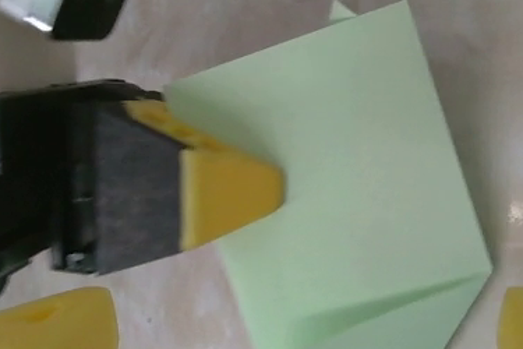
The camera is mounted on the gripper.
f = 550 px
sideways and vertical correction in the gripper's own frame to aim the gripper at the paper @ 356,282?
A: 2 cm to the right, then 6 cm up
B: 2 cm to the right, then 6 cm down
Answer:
B: 2 cm to the right, then 6 cm down
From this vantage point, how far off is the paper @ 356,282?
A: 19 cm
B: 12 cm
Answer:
A: 19 cm
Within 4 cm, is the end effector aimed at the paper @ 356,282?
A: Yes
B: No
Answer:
B: No
